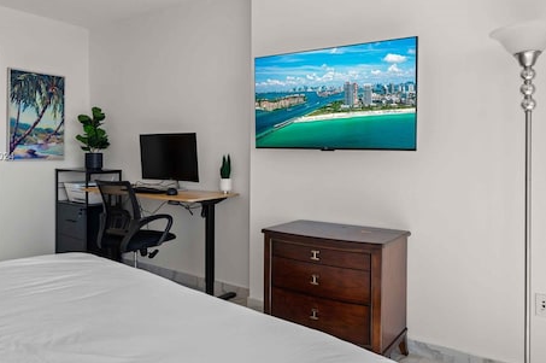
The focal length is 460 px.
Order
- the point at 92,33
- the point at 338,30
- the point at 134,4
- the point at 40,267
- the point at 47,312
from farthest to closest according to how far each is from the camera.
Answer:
the point at 92,33, the point at 134,4, the point at 338,30, the point at 40,267, the point at 47,312

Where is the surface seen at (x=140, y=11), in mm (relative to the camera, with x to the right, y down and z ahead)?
(-1294, -1659, 4325)

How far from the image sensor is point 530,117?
7.67 feet

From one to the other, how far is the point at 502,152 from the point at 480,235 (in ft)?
1.56

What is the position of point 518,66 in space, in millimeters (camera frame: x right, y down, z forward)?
(1304, -612, 2491)

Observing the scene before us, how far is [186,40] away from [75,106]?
1643 millimetres

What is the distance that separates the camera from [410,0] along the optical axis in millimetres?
2793

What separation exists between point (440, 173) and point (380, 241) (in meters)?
0.60

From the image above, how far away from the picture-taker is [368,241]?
8.25ft

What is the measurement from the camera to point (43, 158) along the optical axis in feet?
15.0

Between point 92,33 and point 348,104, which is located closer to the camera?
point 348,104

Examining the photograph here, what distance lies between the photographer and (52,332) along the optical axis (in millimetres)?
1310

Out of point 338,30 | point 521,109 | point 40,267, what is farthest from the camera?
point 338,30

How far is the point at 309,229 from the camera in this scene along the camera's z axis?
9.41 feet

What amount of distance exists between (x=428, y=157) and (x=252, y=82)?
1.47 metres

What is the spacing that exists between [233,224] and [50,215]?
215 cm

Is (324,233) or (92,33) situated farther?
(92,33)

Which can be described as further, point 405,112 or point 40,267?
point 405,112

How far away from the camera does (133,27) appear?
178 inches

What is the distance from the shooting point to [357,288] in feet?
8.30

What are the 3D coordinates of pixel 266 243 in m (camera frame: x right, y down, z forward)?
(-0.04, 0.38, 2.85)

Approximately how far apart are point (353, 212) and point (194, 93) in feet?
6.14

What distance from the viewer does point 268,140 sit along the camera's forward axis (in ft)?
10.8
